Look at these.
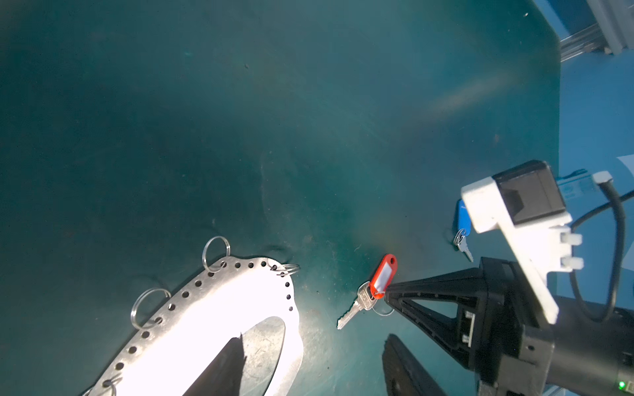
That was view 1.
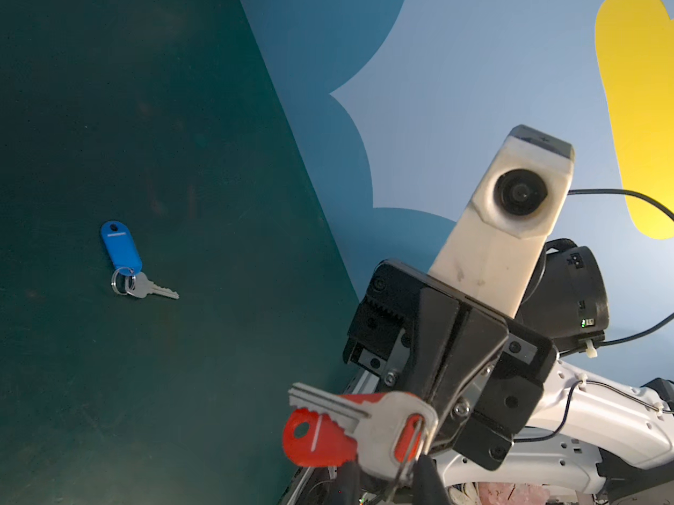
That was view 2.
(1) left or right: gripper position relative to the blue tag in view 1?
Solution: left
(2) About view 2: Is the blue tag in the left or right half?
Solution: left
